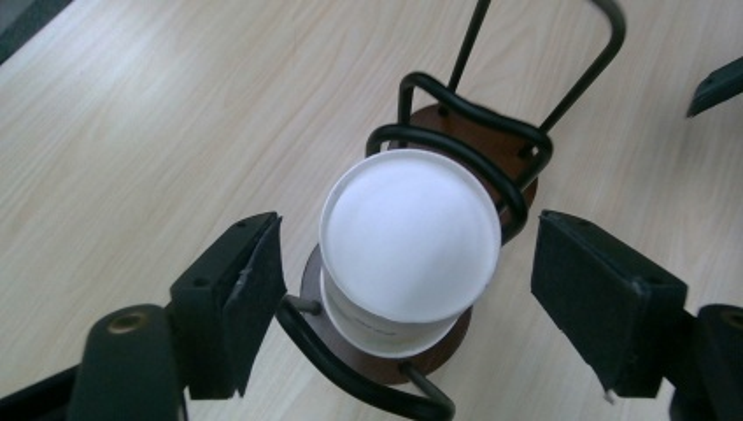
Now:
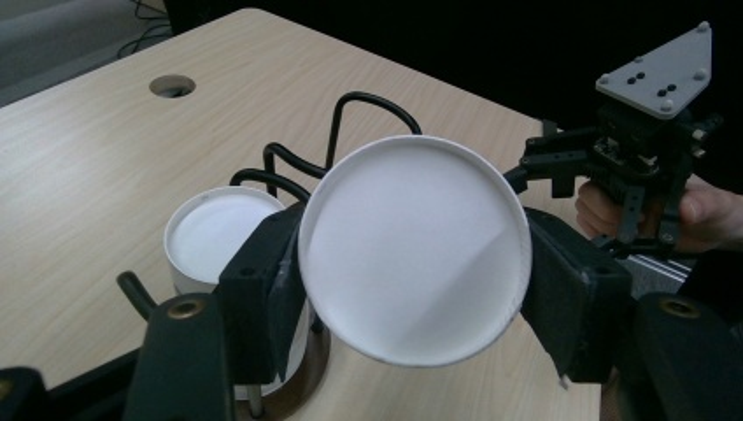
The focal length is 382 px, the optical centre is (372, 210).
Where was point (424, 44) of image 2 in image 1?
out of view
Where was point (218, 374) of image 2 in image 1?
on the gripper
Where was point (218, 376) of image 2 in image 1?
on the gripper
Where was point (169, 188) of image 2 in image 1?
[260, 105]
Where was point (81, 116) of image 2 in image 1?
[142, 15]
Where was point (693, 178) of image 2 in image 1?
out of view
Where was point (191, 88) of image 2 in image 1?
out of view
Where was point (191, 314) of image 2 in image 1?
on the gripper
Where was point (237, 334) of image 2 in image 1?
on the gripper
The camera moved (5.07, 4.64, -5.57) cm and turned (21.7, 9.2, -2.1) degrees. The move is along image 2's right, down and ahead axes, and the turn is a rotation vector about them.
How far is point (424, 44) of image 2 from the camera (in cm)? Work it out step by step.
Match in image 1: out of view, so can't triangulate
Depth: about 66.8 cm
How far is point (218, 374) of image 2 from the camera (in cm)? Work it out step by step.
Match in image 1: it moves with the camera, so can't triangulate
Depth: about 5.3 cm
